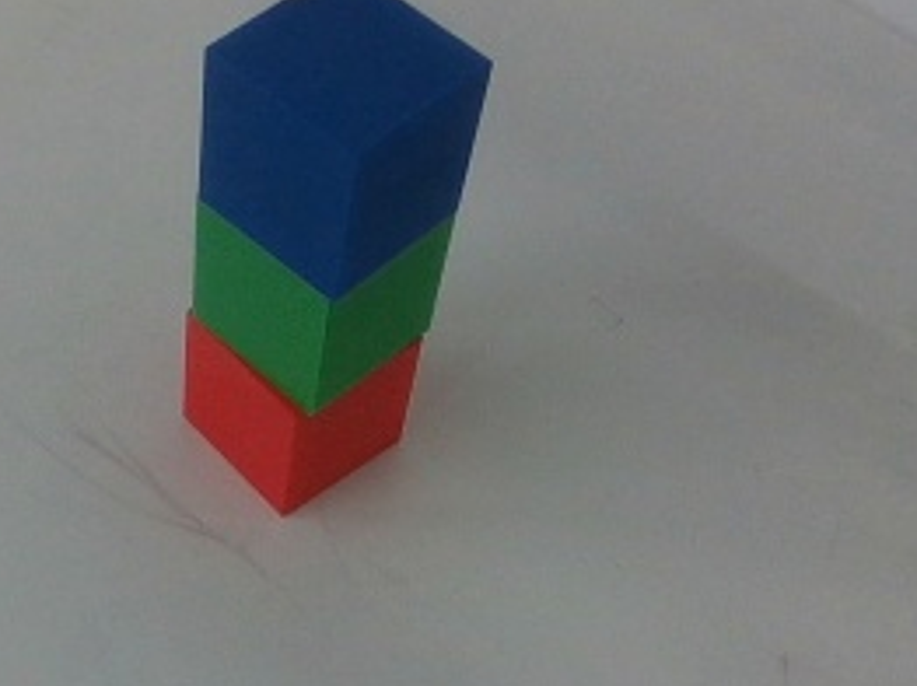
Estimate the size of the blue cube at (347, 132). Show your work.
Real size ~ 7.2 cm
Edge pixels: (224, 35), (450, 212)
Size in pixels = sqrt((450 - 224)**2 + (212 - 35)**2) = 287 px
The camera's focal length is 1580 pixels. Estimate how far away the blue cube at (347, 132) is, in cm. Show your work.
Distance from the camera = focal length * real size / size in pixels = 1580 * 7.2 / 287 = 39.6 cm
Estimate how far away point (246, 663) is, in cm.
45.4
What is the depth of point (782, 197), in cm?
58.7
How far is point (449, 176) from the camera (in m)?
0.395
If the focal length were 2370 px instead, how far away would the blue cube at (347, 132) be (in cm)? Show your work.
Distance from the camera = focal length * real size / size in pixels = 2370 * 7.2 / 287 = 59.5 cm
